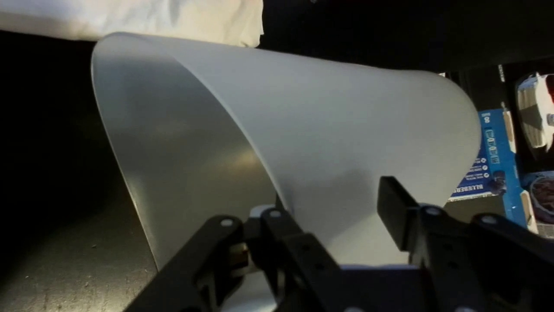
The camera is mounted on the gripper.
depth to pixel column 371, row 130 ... 17.9 centimetres
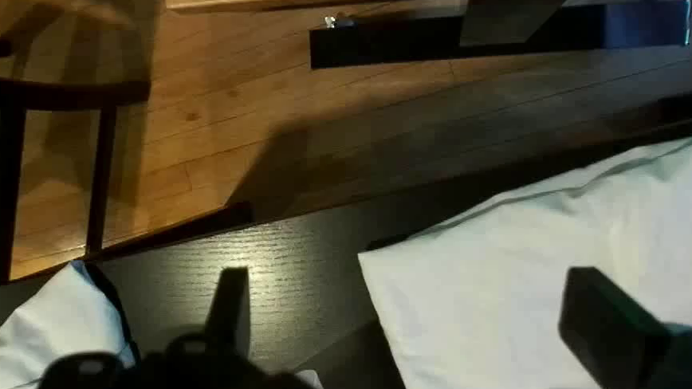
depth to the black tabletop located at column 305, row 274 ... 47.5 centimetres
